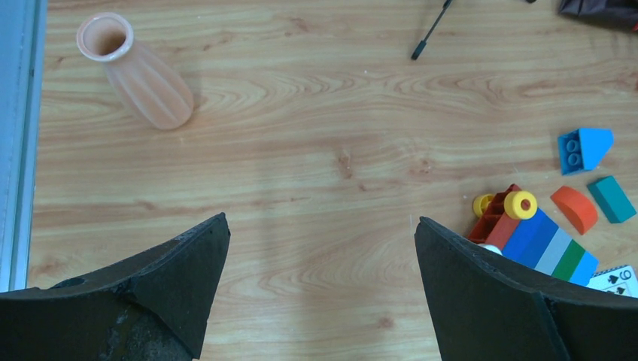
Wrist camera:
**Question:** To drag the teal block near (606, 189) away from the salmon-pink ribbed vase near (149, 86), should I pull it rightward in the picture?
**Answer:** Yes.

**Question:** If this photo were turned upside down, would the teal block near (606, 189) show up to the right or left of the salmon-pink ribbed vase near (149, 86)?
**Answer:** Left.

